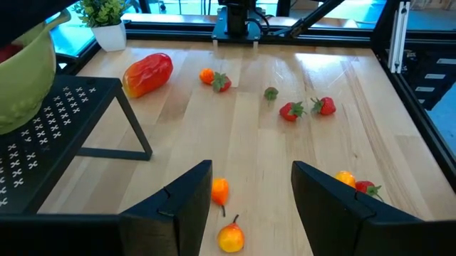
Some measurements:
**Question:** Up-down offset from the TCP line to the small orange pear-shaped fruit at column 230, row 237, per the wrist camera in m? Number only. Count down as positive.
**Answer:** 0.152

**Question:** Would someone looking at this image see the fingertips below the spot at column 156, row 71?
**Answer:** yes

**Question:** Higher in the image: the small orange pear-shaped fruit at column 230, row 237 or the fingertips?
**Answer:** the fingertips

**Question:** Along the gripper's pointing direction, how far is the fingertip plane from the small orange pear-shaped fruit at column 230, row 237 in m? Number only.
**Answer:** 0.111

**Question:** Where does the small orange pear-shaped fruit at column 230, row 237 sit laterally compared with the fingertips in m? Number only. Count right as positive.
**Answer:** -0.010

